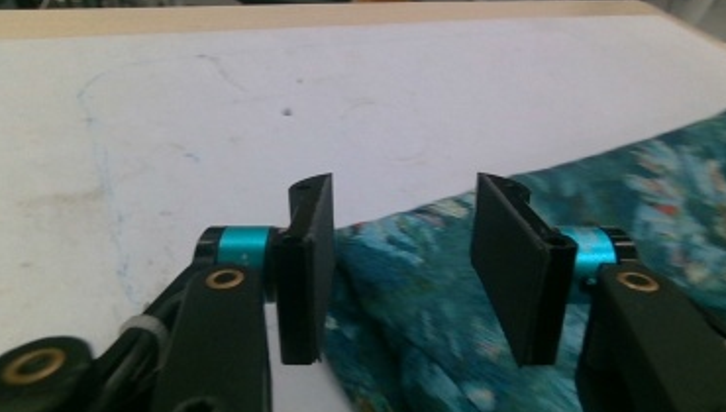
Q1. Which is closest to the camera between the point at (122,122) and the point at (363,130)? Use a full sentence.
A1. Comparing how far the point at (122,122) and the point at (363,130) are from the camera, the nearer is the point at (122,122).

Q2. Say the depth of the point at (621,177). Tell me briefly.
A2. The depth of the point at (621,177) is 227 mm.

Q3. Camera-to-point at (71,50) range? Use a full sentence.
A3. Measured from the camera, the point at (71,50) is 232 mm away.

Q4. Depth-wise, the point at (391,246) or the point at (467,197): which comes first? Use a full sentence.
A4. Of the point at (391,246) and the point at (467,197), the lower depth value goes to the point at (391,246).

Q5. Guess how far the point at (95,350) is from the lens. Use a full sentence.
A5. The point at (95,350) lies at roughly 130 mm from the camera.

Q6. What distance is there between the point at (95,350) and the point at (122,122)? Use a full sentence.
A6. A string stretched from the point at (95,350) to the point at (122,122) would measure 114 mm.

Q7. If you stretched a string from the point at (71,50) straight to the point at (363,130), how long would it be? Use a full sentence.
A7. The distance from the point at (71,50) to the point at (363,130) is 166 mm.

